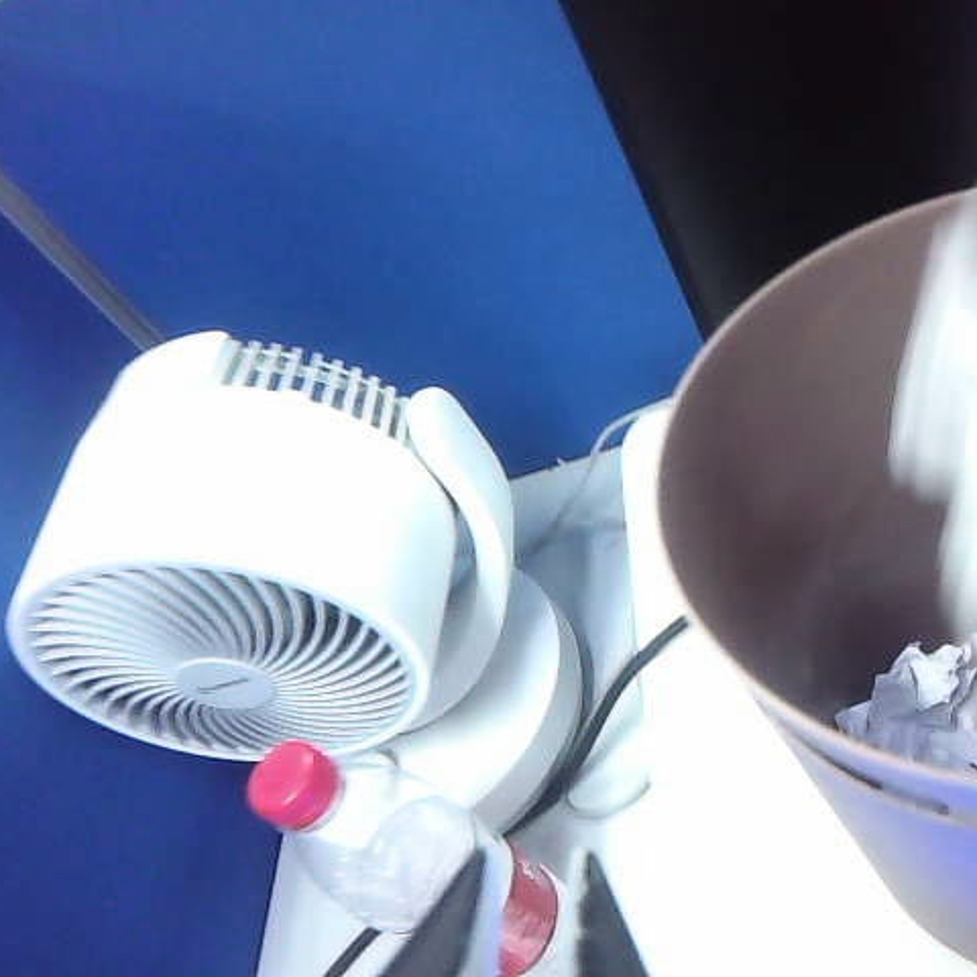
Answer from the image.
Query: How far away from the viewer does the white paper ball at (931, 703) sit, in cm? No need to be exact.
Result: 40
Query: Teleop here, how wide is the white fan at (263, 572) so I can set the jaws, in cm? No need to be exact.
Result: 24
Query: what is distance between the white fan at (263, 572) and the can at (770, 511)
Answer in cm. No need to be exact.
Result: 22
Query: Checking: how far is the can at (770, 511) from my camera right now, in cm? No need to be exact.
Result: 35
